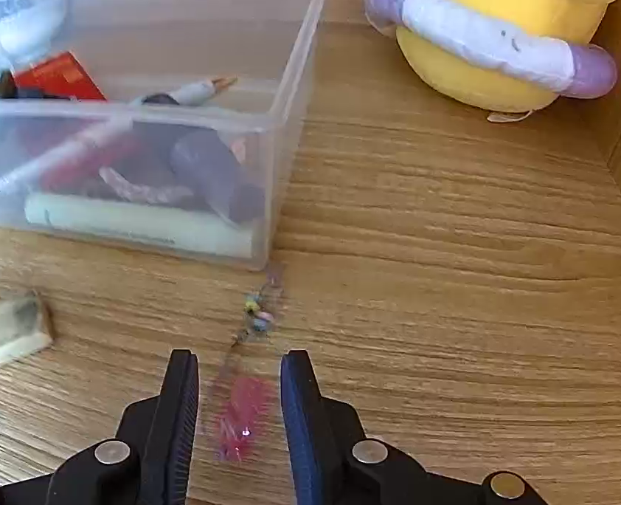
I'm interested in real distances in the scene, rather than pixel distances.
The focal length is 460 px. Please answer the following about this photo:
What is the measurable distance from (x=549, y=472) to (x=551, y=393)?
0.031 metres

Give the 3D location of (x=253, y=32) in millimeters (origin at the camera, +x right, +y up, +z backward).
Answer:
(-31, 133, -252)

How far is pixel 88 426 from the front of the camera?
13.2 centimetres

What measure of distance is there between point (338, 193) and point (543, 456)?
145 millimetres

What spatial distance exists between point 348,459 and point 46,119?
0.445ft

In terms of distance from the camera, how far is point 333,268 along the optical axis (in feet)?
0.604

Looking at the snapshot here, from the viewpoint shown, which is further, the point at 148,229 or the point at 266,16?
the point at 266,16

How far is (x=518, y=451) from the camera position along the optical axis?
136 millimetres

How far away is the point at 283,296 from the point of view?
6.82 inches

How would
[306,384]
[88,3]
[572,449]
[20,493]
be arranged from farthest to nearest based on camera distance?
[88,3]
[572,449]
[306,384]
[20,493]

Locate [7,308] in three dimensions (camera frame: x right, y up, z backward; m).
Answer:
(-0.116, -0.022, -0.146)

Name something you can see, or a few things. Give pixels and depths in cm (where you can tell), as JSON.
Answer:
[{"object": "thin beaded chain", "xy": [243, 418]}, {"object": "small beige rectangular block", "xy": [5, 331], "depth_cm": 14.0}]

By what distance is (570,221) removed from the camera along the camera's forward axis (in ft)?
0.696

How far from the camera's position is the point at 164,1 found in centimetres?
23.9

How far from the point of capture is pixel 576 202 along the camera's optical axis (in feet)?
0.731

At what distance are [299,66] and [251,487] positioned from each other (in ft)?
0.448

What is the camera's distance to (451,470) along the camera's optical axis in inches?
5.18

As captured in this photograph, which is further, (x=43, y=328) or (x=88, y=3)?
(x=88, y=3)
